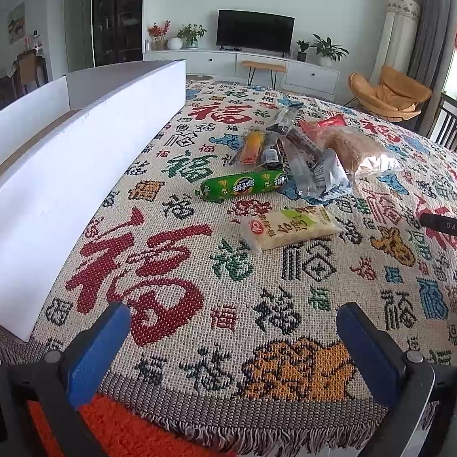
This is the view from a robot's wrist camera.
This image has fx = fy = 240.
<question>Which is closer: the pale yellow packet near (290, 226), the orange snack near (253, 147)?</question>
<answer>pale yellow packet</answer>
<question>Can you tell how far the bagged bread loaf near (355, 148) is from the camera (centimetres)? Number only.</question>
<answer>27.4</answer>
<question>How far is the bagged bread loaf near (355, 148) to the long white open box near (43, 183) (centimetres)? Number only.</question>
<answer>33.7</answer>
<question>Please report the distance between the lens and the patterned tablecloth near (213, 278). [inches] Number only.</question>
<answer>7.3</answer>
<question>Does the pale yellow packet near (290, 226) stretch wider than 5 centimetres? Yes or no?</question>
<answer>no</answer>
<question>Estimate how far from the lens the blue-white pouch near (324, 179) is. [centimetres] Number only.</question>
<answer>25.1</answer>
